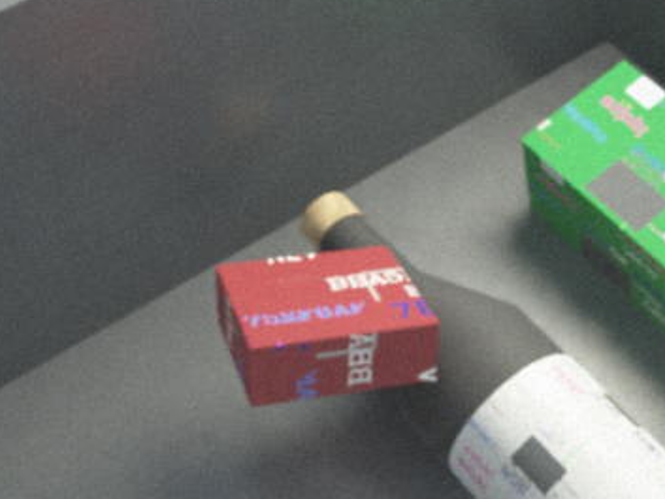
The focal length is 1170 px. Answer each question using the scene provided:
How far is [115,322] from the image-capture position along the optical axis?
0.627 metres

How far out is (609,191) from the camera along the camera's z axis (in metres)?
0.587

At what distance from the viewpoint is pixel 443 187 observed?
0.679m

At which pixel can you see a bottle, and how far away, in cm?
(590, 496), 47.9 cm

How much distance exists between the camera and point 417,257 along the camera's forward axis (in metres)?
0.649

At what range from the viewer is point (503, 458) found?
0.501 meters

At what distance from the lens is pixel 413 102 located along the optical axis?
2.176 ft
